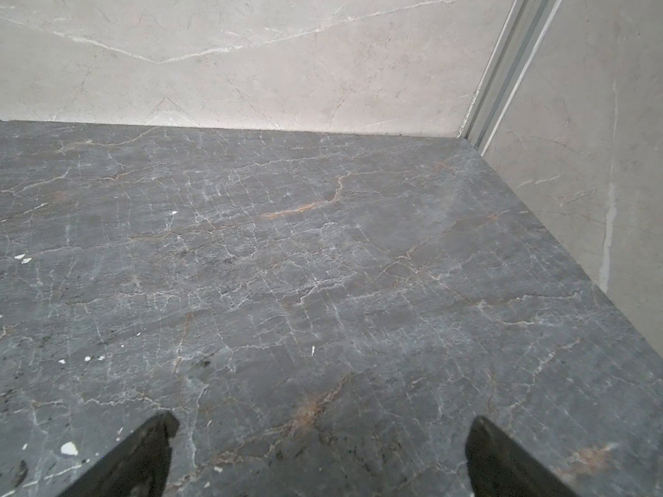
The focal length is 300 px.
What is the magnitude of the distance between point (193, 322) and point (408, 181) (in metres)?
0.266

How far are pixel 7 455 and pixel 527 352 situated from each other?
1.012ft

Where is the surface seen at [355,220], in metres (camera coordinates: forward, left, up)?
(0.294, -0.023, 0.025)

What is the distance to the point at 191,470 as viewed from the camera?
0.482 feet

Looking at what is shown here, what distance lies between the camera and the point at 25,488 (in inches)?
5.26

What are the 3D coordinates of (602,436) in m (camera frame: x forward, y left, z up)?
(0.184, -0.163, -0.106)

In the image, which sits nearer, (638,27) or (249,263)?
(249,263)

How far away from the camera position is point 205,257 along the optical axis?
239 millimetres

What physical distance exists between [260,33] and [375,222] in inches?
9.91

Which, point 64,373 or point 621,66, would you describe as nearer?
point 64,373

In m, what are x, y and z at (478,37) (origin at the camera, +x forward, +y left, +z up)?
(0.393, -0.185, 0.250)

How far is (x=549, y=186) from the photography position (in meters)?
0.367

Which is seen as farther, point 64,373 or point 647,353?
point 647,353

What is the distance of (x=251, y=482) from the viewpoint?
147 mm

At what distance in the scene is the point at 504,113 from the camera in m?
0.423

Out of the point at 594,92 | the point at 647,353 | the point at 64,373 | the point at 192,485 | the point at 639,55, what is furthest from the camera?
the point at 594,92

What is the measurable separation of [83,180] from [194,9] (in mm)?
210

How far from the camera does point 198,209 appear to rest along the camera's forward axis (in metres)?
0.277

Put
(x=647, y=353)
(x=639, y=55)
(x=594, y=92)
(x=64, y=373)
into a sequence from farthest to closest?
(x=594, y=92) > (x=639, y=55) > (x=647, y=353) > (x=64, y=373)

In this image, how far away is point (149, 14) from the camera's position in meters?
0.328

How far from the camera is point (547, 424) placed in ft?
0.605

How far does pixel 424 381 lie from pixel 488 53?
0.409 m

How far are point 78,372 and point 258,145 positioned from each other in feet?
0.916
